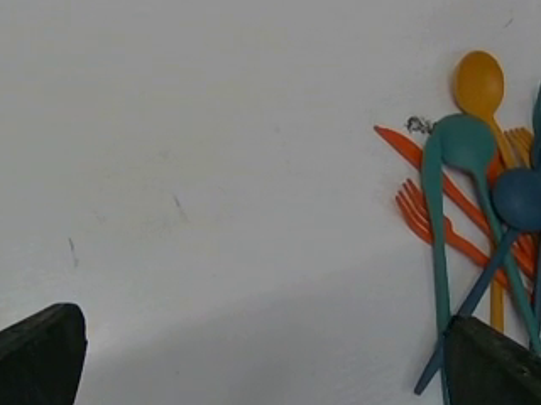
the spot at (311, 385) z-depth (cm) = 37.7
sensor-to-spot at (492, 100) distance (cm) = 45.3
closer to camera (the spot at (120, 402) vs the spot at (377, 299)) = spot at (120, 402)
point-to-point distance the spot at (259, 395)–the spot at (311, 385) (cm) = 3.2
